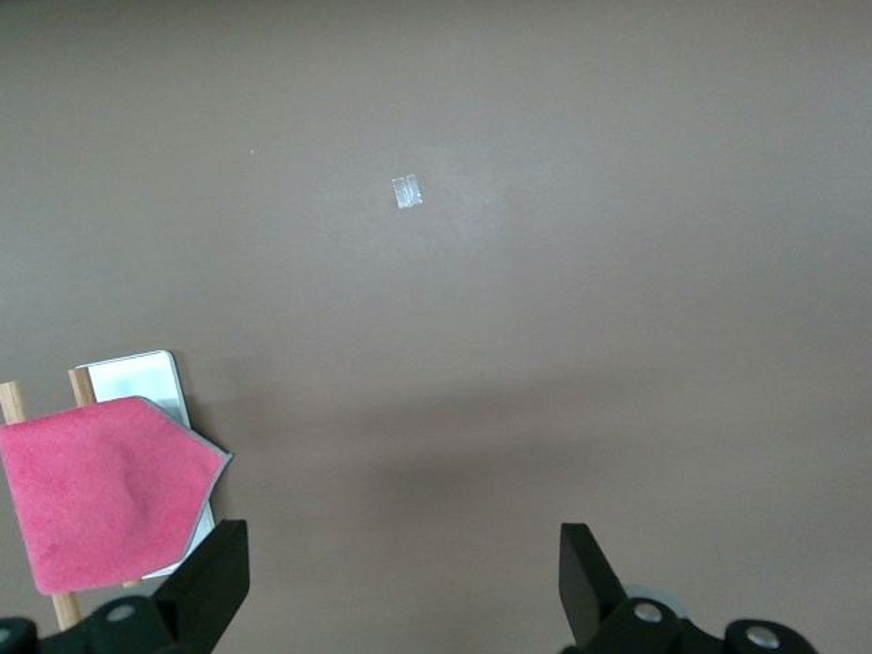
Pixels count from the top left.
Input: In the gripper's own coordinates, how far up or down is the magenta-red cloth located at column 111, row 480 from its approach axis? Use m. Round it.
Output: down: 0.09
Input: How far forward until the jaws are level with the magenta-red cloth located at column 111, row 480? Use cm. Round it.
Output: 29
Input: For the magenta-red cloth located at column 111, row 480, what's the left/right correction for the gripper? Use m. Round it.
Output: left: 0.28
